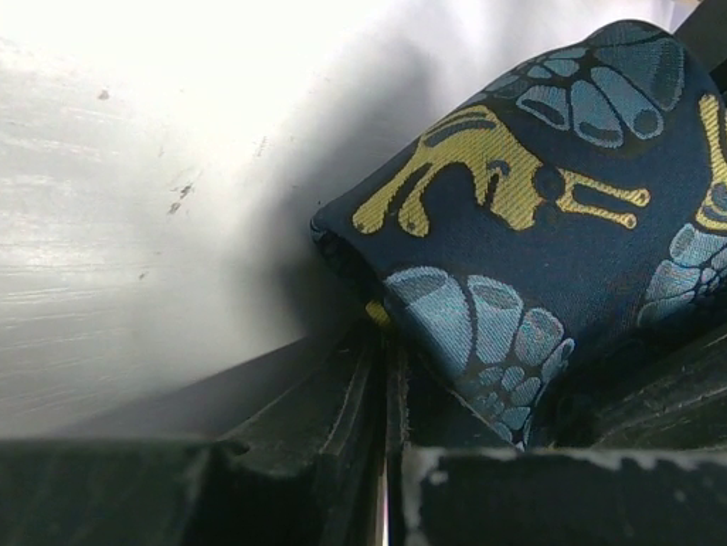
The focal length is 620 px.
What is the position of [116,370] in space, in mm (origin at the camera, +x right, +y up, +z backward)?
(-35, -14, -91)

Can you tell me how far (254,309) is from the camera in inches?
4.53

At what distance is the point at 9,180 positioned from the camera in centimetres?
7.2

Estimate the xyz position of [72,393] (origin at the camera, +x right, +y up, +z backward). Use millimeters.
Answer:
(-39, -16, -85)

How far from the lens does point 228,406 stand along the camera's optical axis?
0.376 ft

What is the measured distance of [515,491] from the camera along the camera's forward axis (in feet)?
0.104

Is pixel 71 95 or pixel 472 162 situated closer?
pixel 71 95

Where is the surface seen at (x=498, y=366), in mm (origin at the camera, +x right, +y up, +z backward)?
(23, -16, -104)

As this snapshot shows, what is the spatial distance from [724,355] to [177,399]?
10.1 centimetres

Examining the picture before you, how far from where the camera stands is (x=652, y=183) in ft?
0.352

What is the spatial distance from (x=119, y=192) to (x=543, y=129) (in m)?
0.069

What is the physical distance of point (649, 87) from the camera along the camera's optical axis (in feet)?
0.362

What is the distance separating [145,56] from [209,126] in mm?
15

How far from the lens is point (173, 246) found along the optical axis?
0.312ft

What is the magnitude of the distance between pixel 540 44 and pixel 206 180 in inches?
7.20

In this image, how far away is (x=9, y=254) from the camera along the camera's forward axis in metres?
0.074

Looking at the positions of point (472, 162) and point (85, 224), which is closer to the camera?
point (85, 224)

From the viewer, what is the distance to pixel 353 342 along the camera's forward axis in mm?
126

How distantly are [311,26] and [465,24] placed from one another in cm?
7.5

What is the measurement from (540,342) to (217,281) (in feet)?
0.185

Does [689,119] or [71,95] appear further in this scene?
[689,119]
